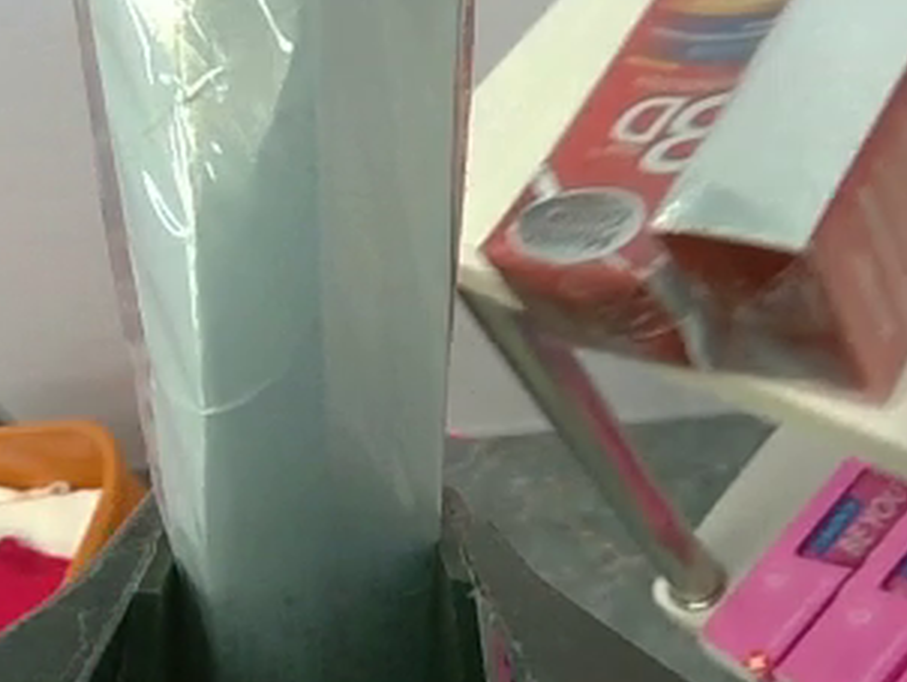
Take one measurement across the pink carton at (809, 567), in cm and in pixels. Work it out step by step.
Real size ≈ 3.3 cm
Edges: (778, 540), (837, 590)
Apparent size = √((837 - 778)² + (590 - 540)²) = 77 px
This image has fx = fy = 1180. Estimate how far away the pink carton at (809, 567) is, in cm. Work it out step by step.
Distance from the camera = focal length × real size / apparent size = 1180 × 3.3 / 77 = 50.6 cm
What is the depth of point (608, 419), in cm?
48.8
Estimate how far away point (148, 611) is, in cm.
10.2
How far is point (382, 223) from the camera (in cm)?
10.0
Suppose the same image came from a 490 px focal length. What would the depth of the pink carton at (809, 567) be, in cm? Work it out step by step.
Distance from the camera = focal length × real size / apparent size = 490 × 3.3 / 77 = 21.0 cm
